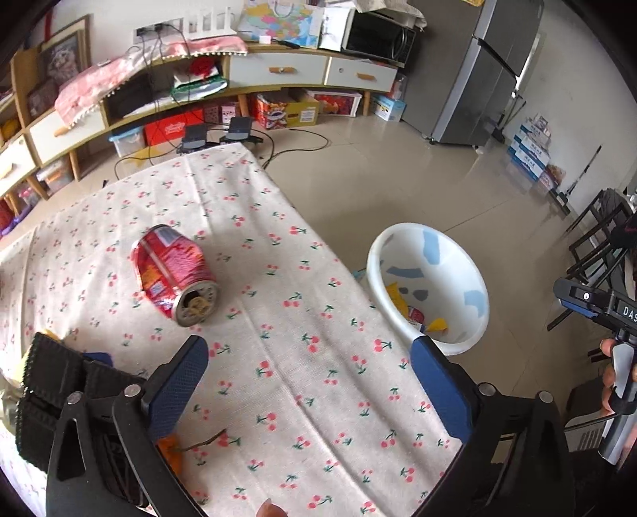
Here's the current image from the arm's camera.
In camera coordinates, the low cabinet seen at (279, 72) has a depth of 84.5 centimetres.
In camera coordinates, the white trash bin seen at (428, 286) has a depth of 39.5 centimetres.
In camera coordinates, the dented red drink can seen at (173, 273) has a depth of 18.2 centimetres.
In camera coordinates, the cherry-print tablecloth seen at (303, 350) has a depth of 19.5 centimetres.
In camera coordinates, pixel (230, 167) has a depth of 31.3 centimetres.
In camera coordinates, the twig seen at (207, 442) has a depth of 13.8 centimetres.
